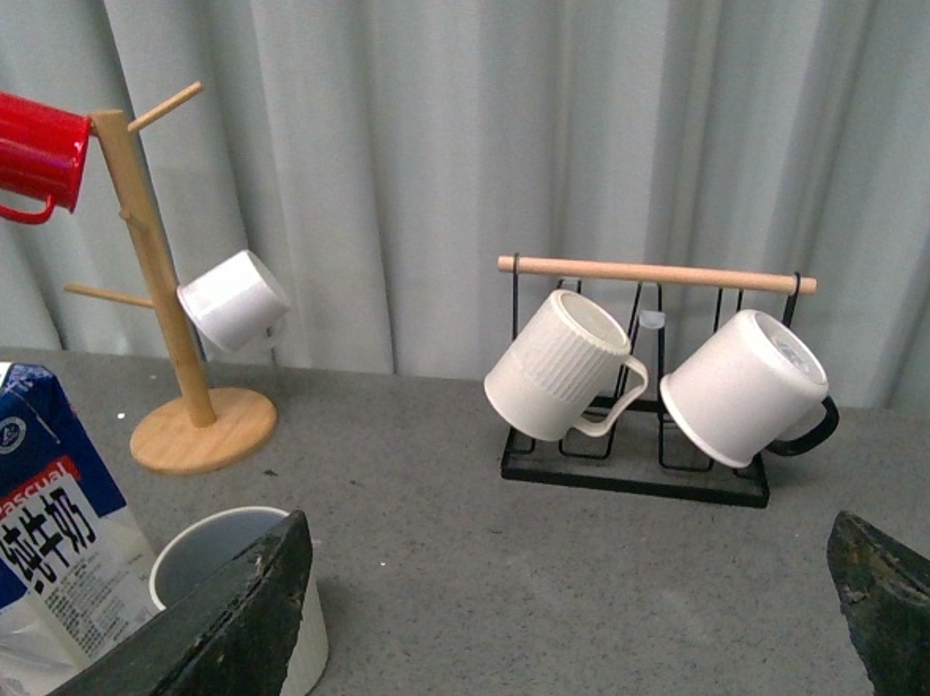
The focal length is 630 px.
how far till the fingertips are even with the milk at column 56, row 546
Approx. 14 centimetres
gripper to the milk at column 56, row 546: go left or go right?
Left
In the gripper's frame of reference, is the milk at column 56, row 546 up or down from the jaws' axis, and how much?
15 centimetres down
